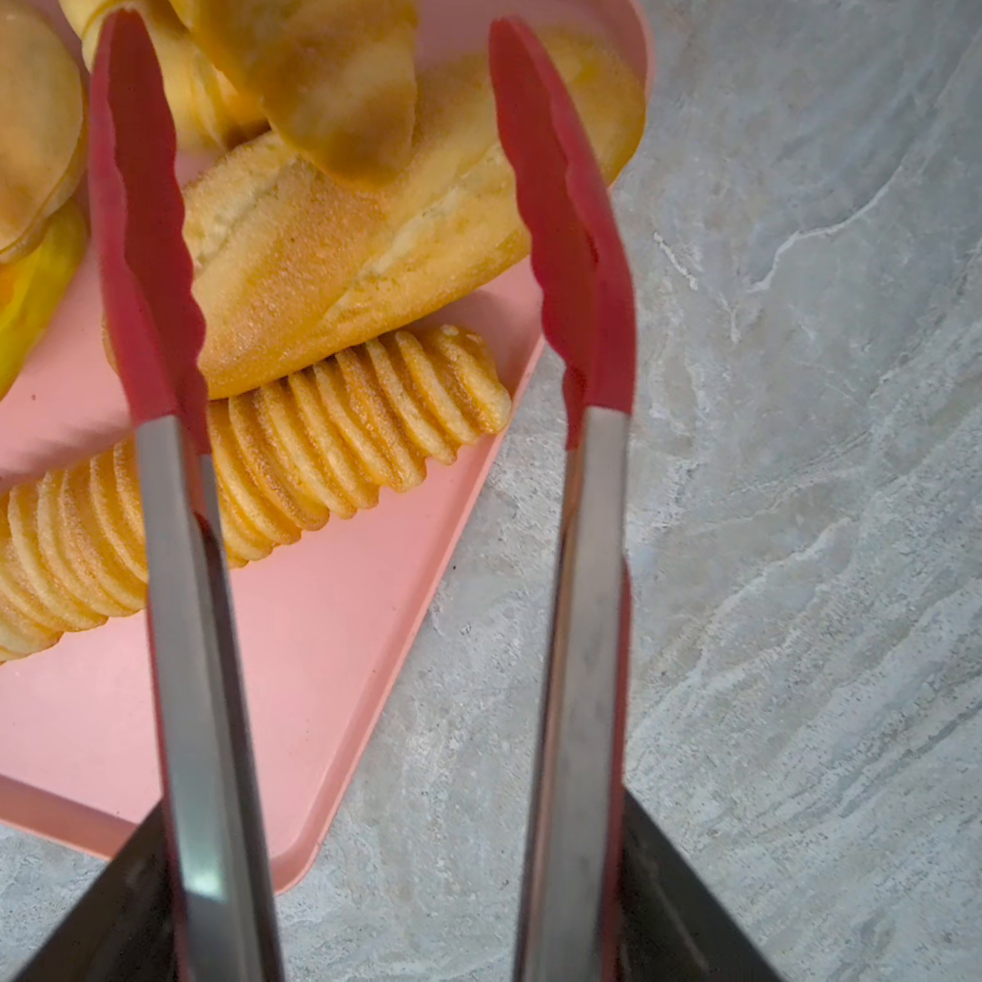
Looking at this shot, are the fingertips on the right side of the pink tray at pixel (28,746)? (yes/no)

Yes.

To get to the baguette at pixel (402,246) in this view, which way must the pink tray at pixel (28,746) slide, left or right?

right

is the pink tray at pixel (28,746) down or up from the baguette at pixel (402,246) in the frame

down

